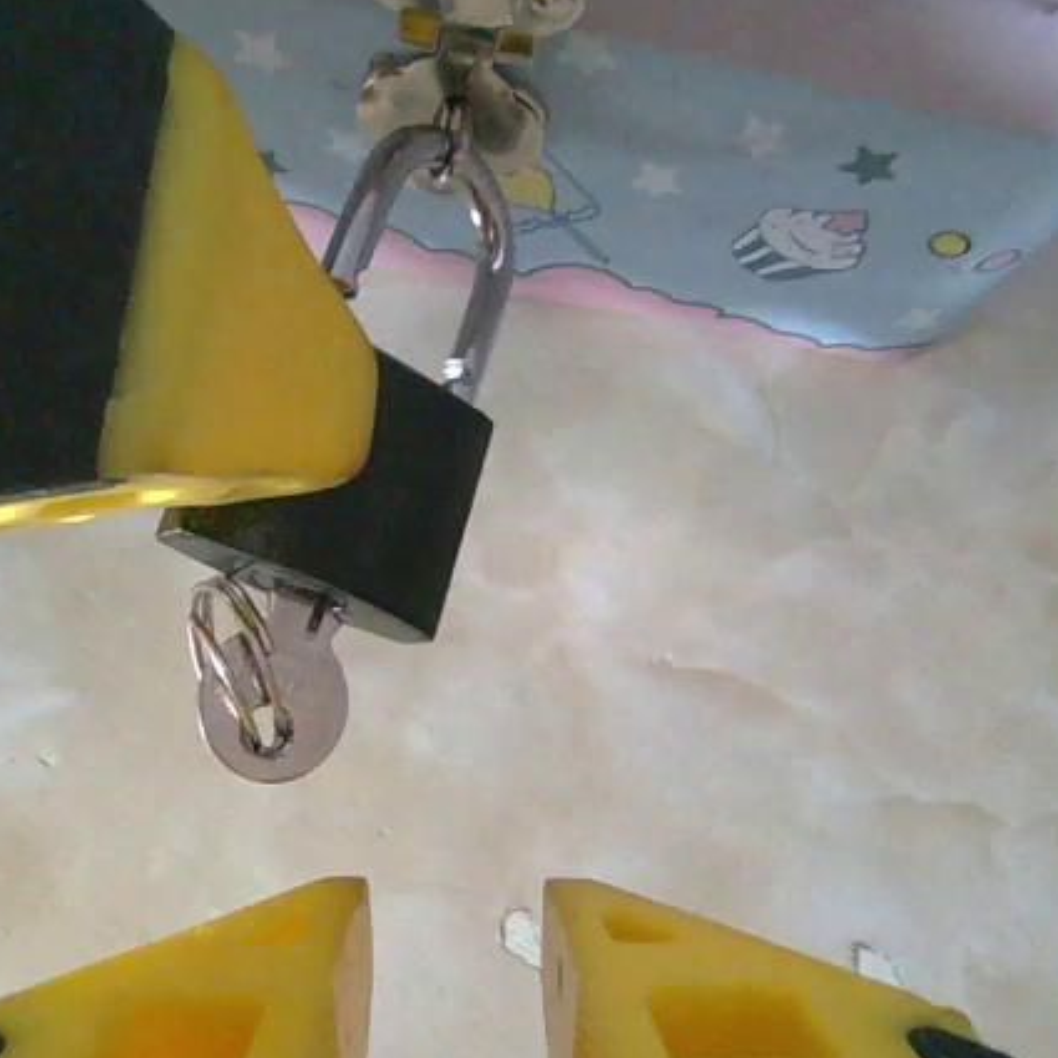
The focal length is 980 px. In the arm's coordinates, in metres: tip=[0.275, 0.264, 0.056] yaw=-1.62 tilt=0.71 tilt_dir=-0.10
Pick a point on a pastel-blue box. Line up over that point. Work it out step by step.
Pastel-blue box: at (852, 175)
Spot straight below the gripper: (443, 890)
Error right in the picture: about 0.049 m
Error up in the picture: about 0.086 m
Picture right, in the arm's axes = (cos(yaw), sin(yaw)) = (cos(-1.62), sin(-1.62)) = (-0.049, -0.999)
Picture up, in the arm's axes = (-sin(yaw), cos(yaw)) = (0.999, -0.049)
Move = error right * picture right + error up * picture up = 0.049 * (-0.049, -0.999) + 0.086 * (0.999, -0.049) = (0.084, -0.053) m
Target = tip + move = (0.275, 0.264) + (0.084, -0.053) = (0.359, 0.211) m
Length of the move = sqrt(0.084^2 + (-0.053)^2) = 0.099 m
Lined up to begin with (within 0.02 m)? 0.099 >= 0.02, so no
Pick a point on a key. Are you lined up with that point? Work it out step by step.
Key: at (275, 705)
Spot straight below the gripper: (443, 890)
Error right in the picture: about -0.019 m
Error up in the picture: about 0.022 m
Picture right, in the arm's axes = (cos(yaw), sin(yaw)) = (cos(-1.62), sin(-1.62)) = (-0.049, -0.999)
Picture up, in the arm's axes = (-sin(yaw), cos(yaw)) = (0.999, -0.049)
Move = error right * picture right + error up * picture up = -0.019 * (-0.049, -0.999) + 0.022 * (0.999, -0.049) = (0.023, 0.018) m
Target = tip + move = (0.275, 0.264) + (0.023, 0.018) = (0.298, 0.282) m
Length of the move = sqrt(0.023^2 + 0.018^2) = 0.029 m
Lined up (within 0.02 m)? 0.029 >= 0.02, so no
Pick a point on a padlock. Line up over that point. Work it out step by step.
Padlock: at (367, 511)
Spot straight below the gripper: (443, 890)
Error right in the picture: about -0.009 m
Error up in the picture: about 0.042 m
Picture right, in the arm's axes = (cos(yaw), sin(yaw)) = (cos(-1.62), sin(-1.62)) = (-0.049, -0.999)
Picture up, in the arm's axes = (-sin(yaw), cos(yaw)) = (0.999, -0.049)
Move = error right * picture right + error up * picture up = -0.009 * (-0.049, -0.999) + 0.042 * (0.999, -0.049) = (0.042, 0.007) m
Target = tip + move = (0.275, 0.264) + (0.042, 0.007) = (0.317, 0.271) m
Length of the move = sqrt(0.042^2 + 0.007^2) = 0.043 m
Lined up to begin with (within 0.02 m)? 0.043 >= 0.02, so no
